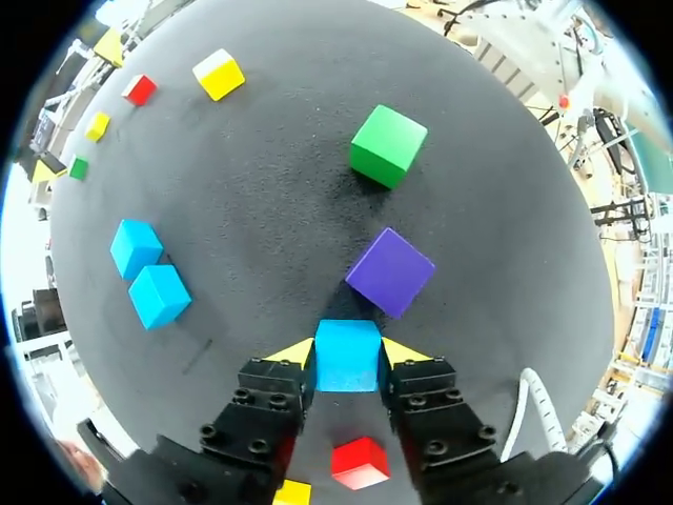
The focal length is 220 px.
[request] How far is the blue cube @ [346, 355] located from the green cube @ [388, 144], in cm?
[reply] Around 10.1 cm.
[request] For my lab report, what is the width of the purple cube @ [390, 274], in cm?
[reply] I'd estimate 3.0 cm.
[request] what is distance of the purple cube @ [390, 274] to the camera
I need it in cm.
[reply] The camera is 9.4 cm from the purple cube @ [390, 274].
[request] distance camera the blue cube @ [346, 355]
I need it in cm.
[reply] Roughly 9.5 cm from the viewpoint.
